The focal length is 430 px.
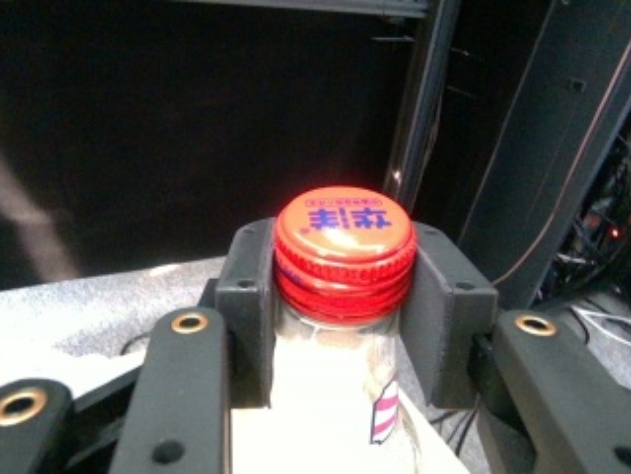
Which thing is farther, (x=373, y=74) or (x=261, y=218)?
(x=261, y=218)

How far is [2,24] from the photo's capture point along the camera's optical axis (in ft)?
2.824

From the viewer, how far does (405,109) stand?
53.74 inches

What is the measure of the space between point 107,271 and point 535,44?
137.0cm

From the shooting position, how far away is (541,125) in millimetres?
1288

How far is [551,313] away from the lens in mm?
1671

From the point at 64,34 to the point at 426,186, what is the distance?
1.153m

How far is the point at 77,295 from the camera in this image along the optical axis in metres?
1.274

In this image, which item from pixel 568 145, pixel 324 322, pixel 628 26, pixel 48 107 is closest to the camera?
pixel 324 322

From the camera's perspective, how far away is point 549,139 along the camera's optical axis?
129.0 centimetres

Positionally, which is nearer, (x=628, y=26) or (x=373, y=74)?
(x=628, y=26)

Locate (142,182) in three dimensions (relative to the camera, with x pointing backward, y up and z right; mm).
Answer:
(-1204, 156, -495)

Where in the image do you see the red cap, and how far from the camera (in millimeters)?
(346, 237), 86 millimeters

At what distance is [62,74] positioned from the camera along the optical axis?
96.1 cm

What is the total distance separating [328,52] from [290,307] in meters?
1.261

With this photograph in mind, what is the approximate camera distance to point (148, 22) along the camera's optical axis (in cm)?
97.9

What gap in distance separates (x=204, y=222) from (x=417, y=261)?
1344 millimetres

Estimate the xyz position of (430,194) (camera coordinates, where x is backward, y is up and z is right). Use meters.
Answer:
(-1.518, 0.148, 0.400)
